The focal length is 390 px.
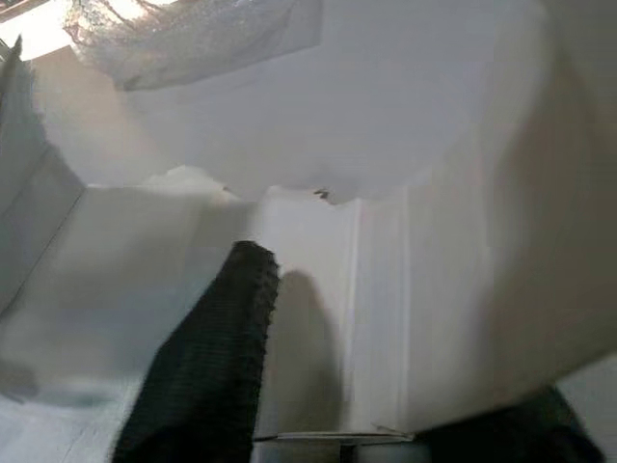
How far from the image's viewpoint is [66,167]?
27.5 centimetres

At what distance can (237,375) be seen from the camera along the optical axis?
0.064 metres

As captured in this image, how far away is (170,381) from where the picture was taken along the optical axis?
6.3 cm

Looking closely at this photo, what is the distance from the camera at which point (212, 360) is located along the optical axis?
64 millimetres

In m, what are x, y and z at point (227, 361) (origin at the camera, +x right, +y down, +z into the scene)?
(-0.013, 0.022, 0.064)

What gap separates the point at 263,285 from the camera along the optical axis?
80mm

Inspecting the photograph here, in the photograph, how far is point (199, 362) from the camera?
0.064 m

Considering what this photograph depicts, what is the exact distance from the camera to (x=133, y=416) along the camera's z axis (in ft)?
0.208

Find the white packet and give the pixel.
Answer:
(386, 241)

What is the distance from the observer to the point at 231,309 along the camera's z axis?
71mm
